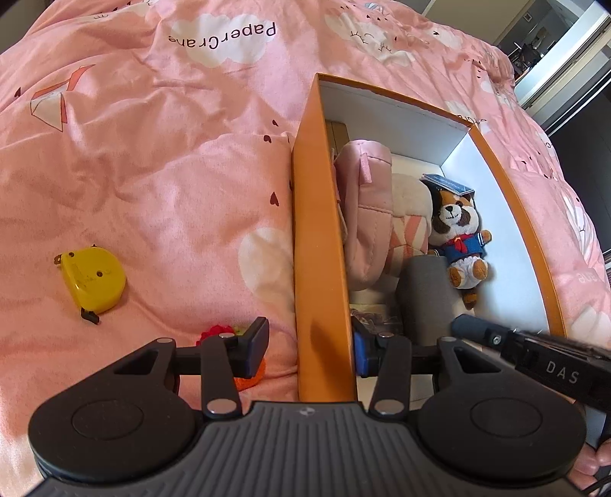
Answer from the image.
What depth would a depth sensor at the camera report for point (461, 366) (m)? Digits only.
0.076
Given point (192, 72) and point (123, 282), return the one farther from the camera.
point (192, 72)
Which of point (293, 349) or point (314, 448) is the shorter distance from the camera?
point (314, 448)
